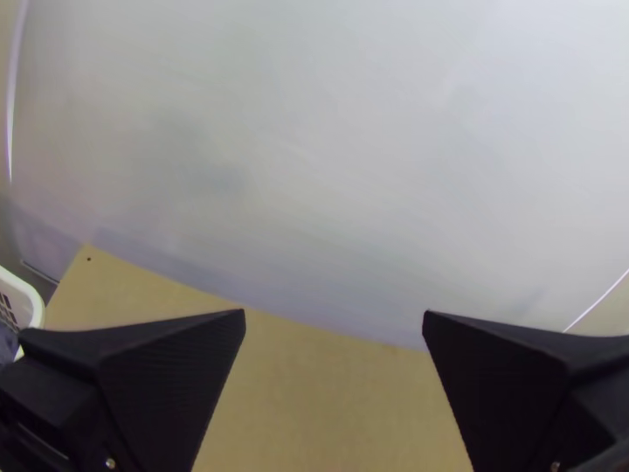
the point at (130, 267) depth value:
421 millimeters
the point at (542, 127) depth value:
403 millimeters
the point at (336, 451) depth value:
357 millimeters
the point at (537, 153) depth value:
437 millimeters
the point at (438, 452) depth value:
409 millimeters
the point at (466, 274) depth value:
628 millimeters
